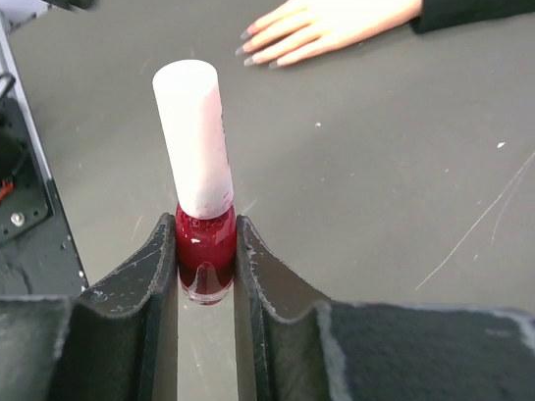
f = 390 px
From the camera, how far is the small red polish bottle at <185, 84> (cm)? approx. 8.2 centimetres
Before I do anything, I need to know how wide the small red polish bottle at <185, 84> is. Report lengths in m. approx. 0.015 metres
